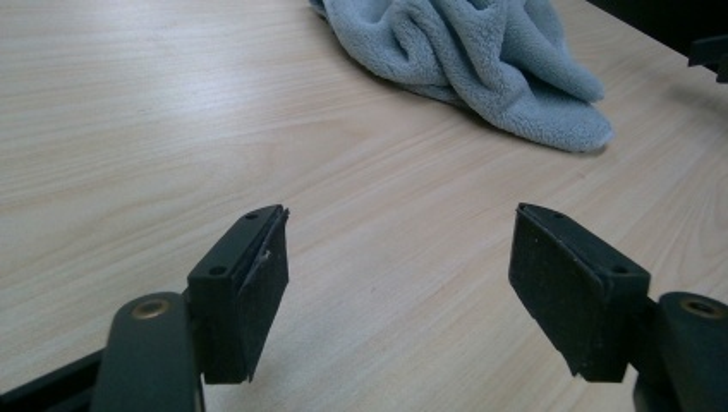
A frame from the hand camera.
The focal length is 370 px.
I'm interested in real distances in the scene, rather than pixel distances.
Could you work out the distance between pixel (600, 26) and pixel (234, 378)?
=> roughly 596 millimetres
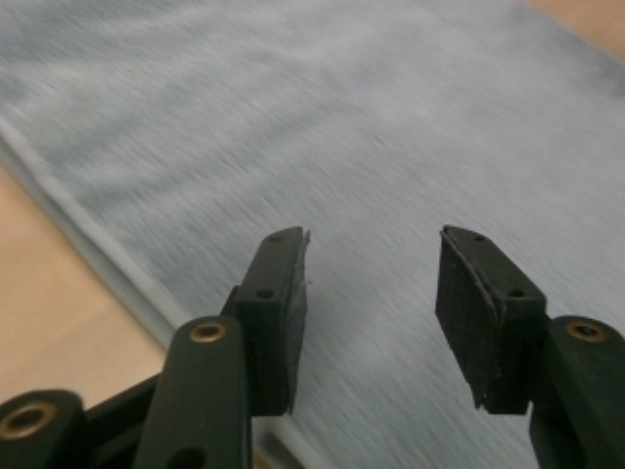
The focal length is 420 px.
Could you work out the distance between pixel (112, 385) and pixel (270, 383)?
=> roughly 68 millimetres
